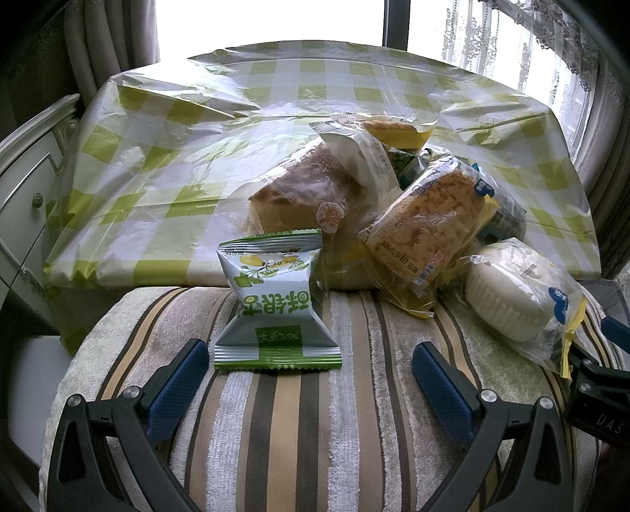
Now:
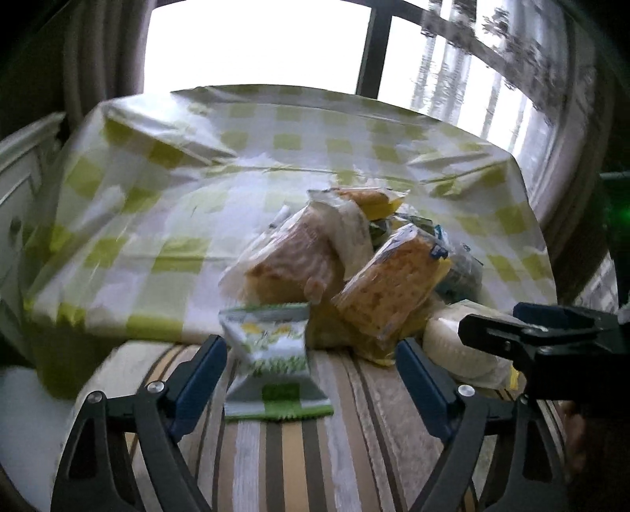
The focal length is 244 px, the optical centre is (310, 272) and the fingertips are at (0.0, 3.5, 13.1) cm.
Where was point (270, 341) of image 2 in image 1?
[269, 272]
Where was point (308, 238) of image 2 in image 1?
[324, 163]
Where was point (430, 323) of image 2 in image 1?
[476, 267]
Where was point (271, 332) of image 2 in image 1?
[272, 263]
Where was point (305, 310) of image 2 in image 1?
[317, 239]
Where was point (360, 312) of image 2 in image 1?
[395, 250]
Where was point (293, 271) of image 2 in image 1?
[305, 195]
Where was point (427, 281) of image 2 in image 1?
[472, 221]
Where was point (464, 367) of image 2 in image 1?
[510, 327]
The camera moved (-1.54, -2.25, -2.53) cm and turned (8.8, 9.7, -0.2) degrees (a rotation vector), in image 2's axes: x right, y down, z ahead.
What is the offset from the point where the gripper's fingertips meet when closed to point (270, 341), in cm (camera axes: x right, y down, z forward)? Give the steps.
Match in image 1: (269, 272)
Lens distortion: small
Without the rotation = (269, 272) rotated by (-8.8, -9.7, 0.2) degrees = (224, 310)
Disparity in x = 224 - 270 = -46 px
Pixels from centre = 224 - 310 = -86 px
Depth = (focal length · move right - pixels from centre · move ahead) / disparity = (244 · (-1.54) - (-86) · (-2.53)) / (-46) = (-375.76 - 217.58) / (-46) = -593.34 / (-46) = 12.9 cm
Right of the camera ≈ -2.2 cm
Down from the camera ≈ 3.8 cm
From the fingertips = (right, down, depth) - fingertips = (-2.2, 3.8, 12.9) - (0.0, 3.5, 13.1) = (-2.2, 0.3, -0.2) cm
Would the fingertips close on that exact spot? maybe
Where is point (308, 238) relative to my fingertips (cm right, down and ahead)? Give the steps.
Match in image 1: (324, 163)
Lens distortion: too large to triangulate
Depth ≈ 18.8 cm
Right of the camera = (x - centre x) · depth / focal length = (308 - 310) · 18.8 / 244 = -0.2 cm
Down from the camera = (y - centre y) · depth / focal length = (238 - 272) · 18.8 / 244 = -2.6 cm
From the fingertips = (right, down, depth) - fingertips = (-0.2, -2.6, 18.8) - (0.0, 3.5, 13.1) = (-0.2, -6.1, 5.7) cm
Would the fingertips close on that exact spot? no
